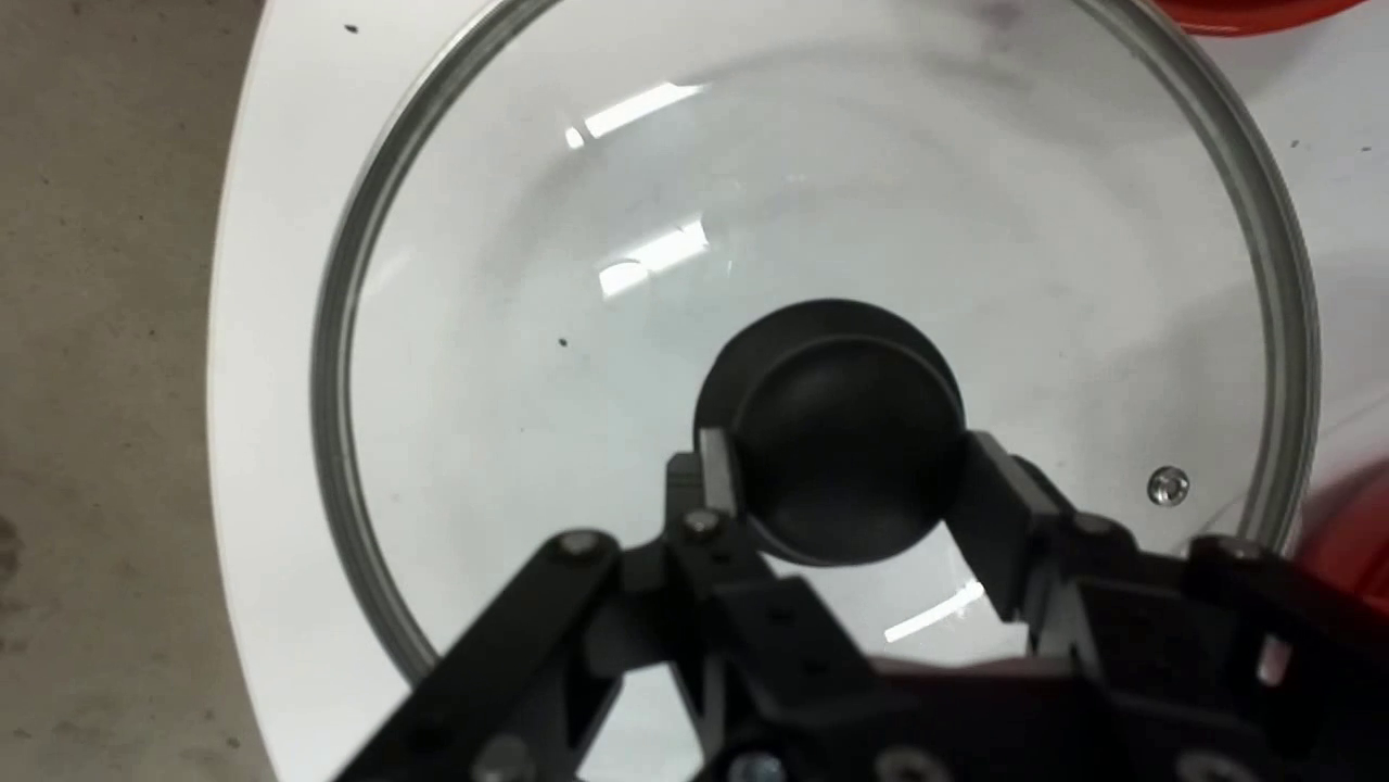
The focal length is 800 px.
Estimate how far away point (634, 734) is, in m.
0.31
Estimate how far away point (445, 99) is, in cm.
18.9
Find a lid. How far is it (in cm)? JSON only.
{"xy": [673, 166], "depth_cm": 26.1}
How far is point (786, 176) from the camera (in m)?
0.26
